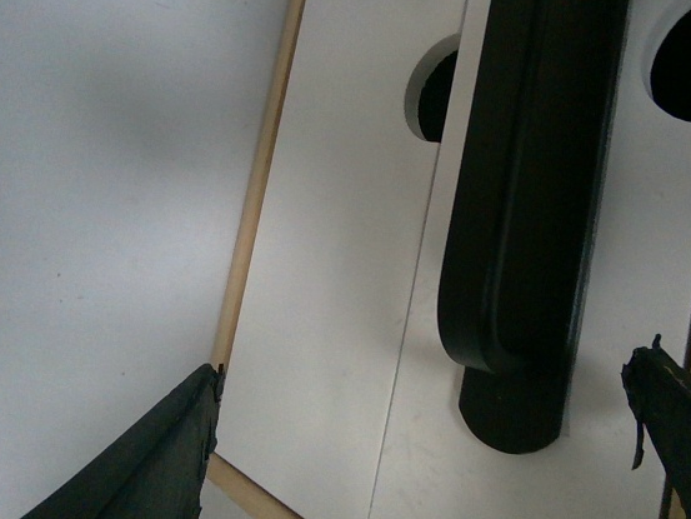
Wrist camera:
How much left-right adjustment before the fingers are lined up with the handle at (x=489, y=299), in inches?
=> right by 0.8 inches
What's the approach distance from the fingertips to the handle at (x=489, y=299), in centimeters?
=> approx. 1.8 centimeters
